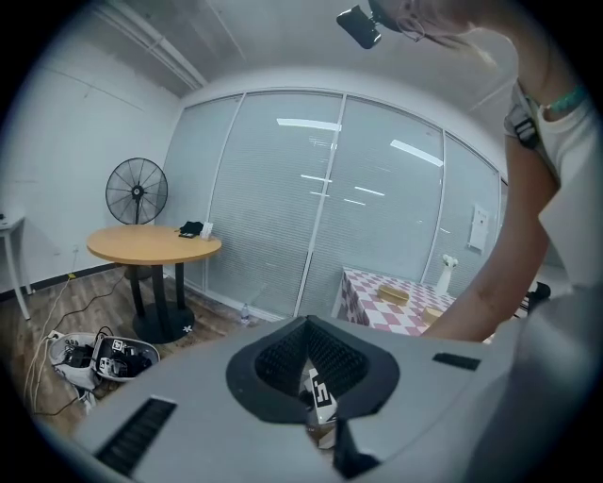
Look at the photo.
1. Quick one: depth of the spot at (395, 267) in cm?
111.3 centimetres
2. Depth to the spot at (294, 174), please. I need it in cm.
112.7 centimetres
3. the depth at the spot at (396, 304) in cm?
59.1 centimetres
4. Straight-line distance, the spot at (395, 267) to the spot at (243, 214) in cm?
143.5 centimetres
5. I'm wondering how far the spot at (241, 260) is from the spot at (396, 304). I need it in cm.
125.9 centimetres
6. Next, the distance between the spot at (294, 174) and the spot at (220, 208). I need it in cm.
79.2 centimetres
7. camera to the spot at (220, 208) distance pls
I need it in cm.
125.6 centimetres
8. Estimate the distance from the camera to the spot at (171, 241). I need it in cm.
75.4 centimetres
